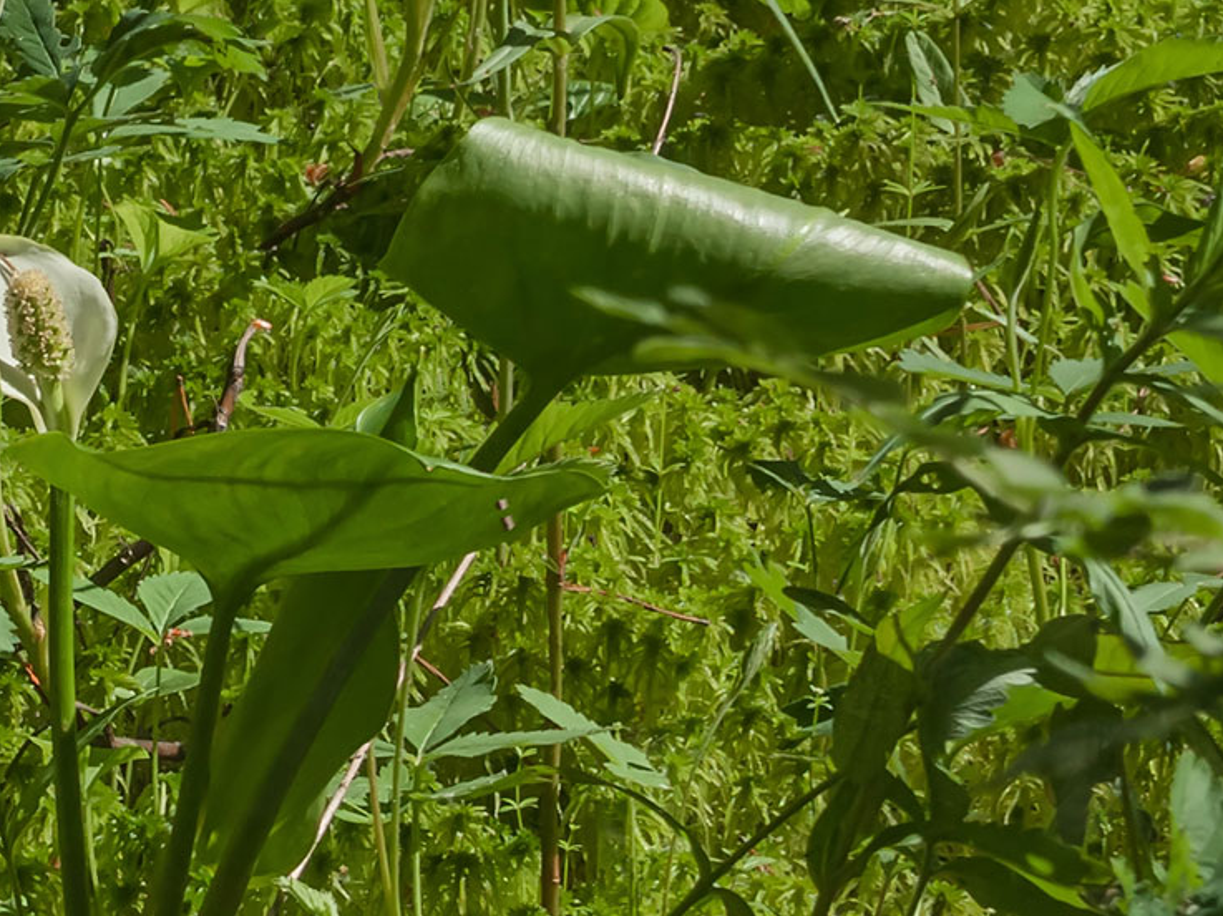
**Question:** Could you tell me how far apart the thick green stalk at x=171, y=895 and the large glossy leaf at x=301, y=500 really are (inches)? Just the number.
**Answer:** 3.7

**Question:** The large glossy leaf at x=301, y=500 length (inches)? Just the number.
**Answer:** 3.8

